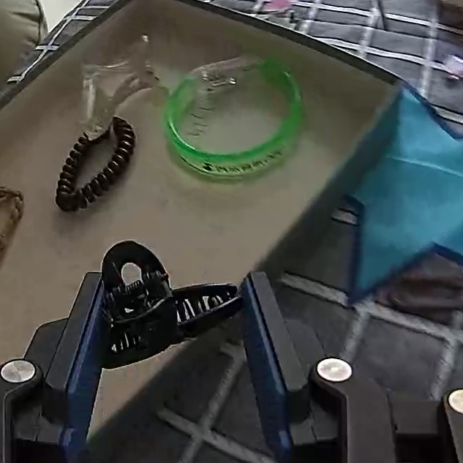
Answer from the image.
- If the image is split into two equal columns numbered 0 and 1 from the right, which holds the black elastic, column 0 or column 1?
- column 1
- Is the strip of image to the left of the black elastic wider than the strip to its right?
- no
